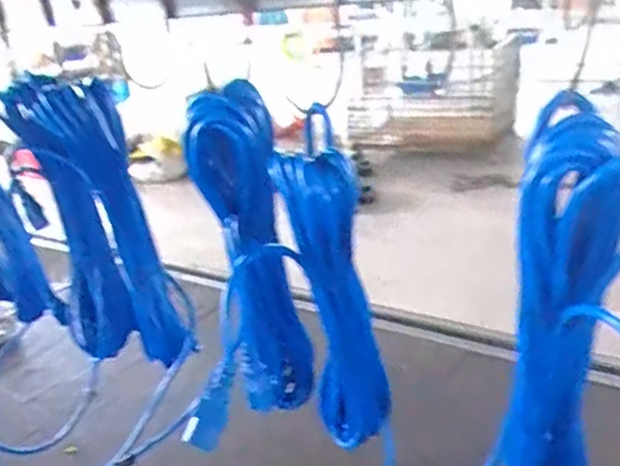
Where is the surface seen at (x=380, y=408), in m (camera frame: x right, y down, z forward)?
(0.072, 0.180, 0.665)

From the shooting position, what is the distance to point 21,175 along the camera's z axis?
2.397ft

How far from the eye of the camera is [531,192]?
393 mm

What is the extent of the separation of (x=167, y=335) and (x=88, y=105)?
0.957 feet

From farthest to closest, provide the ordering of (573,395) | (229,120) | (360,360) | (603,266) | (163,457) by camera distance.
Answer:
1. (163,457)
2. (360,360)
3. (229,120)
4. (573,395)
5. (603,266)

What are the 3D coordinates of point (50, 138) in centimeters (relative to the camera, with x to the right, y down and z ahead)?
(-28.2, -10.3, 70.4)

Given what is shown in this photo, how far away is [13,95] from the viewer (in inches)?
27.35

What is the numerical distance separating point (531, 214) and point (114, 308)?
56.2 centimetres

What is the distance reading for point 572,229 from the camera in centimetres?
40.1

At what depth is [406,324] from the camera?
116.1 cm

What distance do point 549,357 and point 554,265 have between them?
0.080m

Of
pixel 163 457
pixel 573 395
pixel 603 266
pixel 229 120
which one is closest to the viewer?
pixel 603 266

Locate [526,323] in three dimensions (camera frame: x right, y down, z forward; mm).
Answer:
(151, 63, 449)

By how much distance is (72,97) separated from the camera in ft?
2.152

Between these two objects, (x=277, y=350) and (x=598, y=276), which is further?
(x=277, y=350)

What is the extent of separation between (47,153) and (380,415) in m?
0.464

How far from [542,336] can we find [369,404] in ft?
0.824

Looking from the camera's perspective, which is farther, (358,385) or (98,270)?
(98,270)

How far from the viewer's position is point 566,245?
1.334 feet

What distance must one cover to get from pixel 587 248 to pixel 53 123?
1.815 feet

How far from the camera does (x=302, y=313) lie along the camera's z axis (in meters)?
0.681

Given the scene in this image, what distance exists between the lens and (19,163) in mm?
746

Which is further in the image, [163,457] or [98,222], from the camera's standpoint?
[163,457]
